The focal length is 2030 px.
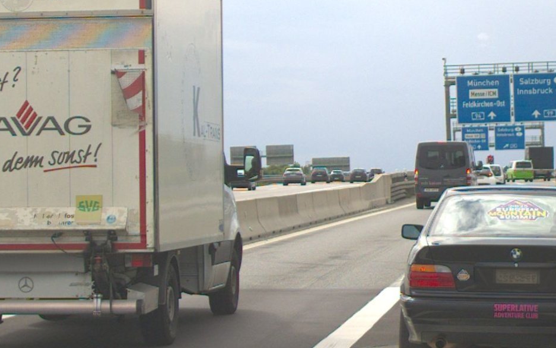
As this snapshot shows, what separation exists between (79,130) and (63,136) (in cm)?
15

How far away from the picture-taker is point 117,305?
15332mm

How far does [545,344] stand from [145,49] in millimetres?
3654

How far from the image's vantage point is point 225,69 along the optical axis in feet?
59.9

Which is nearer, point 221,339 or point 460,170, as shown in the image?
point 221,339

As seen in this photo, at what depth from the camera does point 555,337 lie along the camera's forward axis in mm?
13486

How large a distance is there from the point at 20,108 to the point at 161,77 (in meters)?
1.06

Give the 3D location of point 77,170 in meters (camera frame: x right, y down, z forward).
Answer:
(-1.49, -0.02, 15.06)

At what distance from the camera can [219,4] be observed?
1794cm

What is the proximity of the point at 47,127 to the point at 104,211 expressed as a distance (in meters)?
0.75

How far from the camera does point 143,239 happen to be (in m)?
14.7

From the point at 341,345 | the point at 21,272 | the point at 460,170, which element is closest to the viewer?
the point at 21,272

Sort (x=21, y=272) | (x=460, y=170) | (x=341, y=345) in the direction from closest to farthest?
1. (x=21, y=272)
2. (x=341, y=345)
3. (x=460, y=170)

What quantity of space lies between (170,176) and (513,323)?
131 inches

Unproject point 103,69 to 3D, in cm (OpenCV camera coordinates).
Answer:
(-126, -75, 1471)

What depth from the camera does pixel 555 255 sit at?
1358 cm

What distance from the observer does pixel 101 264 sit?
1562 cm

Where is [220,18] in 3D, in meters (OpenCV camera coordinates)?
(-0.51, -1.37, 17.93)

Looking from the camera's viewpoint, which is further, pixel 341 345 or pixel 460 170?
pixel 460 170

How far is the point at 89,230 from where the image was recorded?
14.8 meters

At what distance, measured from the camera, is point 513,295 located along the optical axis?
13619 millimetres

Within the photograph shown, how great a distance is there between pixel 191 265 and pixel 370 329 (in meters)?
1.73
